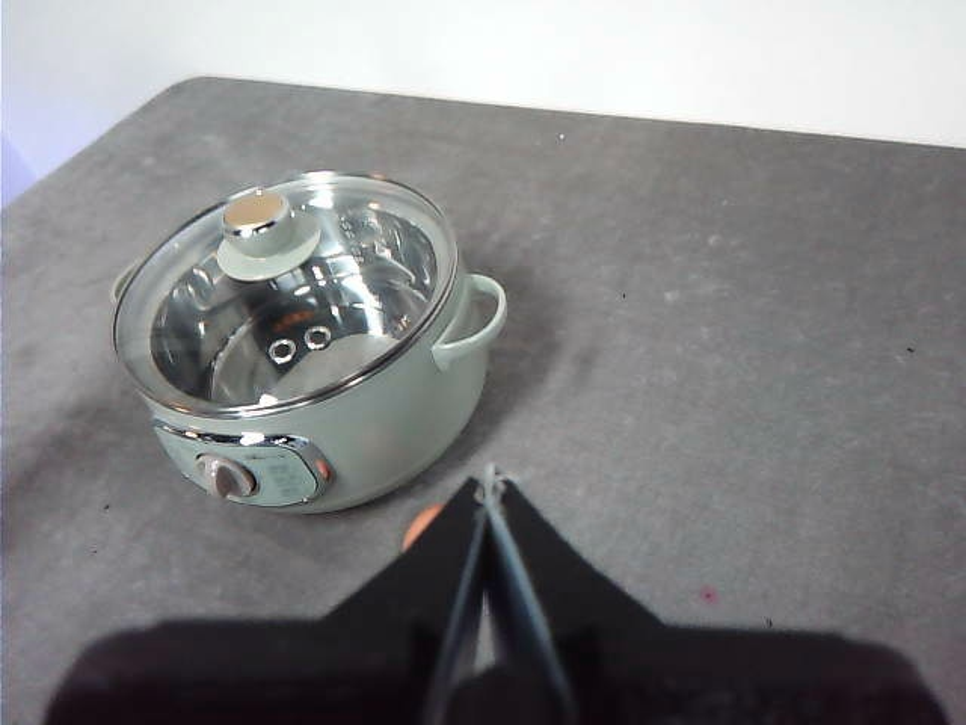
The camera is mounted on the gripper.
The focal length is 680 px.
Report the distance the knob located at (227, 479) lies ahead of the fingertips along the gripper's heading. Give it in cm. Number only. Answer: 25.2
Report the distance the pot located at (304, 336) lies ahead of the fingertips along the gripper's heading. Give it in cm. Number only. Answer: 40.6
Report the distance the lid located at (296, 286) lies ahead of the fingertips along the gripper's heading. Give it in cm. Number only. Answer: 39.9
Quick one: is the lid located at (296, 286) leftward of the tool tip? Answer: Yes.
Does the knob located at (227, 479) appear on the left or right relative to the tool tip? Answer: left
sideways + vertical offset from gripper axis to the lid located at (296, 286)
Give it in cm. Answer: left 15.3, down 6.5
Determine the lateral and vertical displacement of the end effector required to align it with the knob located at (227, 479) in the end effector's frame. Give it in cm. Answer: left 16.5, down 14.9
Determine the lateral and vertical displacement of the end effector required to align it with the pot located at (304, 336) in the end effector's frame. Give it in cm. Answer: left 15.4, down 10.9
